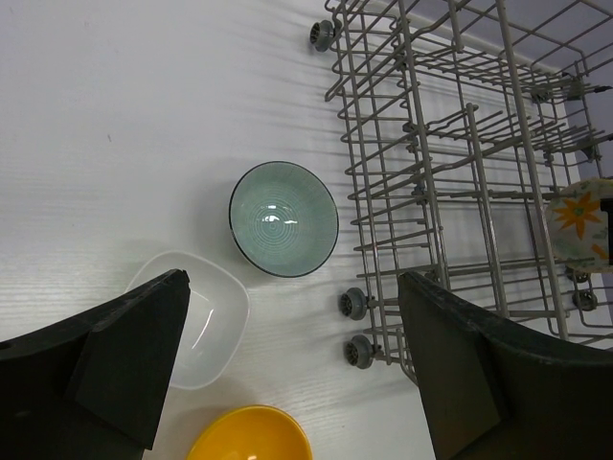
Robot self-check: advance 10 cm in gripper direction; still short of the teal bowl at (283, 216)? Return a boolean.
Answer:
True
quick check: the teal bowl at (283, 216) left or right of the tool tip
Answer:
Left
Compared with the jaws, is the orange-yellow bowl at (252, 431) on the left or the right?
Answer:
Left
